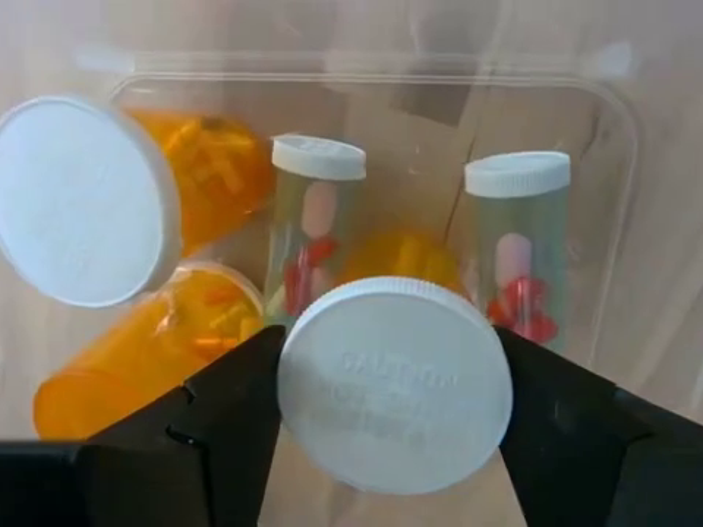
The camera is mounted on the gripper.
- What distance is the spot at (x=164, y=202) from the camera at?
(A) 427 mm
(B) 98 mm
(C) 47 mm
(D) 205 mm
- (B) 98 mm
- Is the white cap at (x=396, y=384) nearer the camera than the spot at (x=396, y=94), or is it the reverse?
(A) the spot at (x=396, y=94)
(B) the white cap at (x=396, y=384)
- (B) the white cap at (x=396, y=384)
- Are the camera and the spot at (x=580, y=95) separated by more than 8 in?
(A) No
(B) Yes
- (A) No
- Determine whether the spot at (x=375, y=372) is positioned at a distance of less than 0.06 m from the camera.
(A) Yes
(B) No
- (B) No
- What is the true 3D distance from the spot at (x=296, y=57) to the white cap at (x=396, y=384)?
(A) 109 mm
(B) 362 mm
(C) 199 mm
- (A) 109 mm
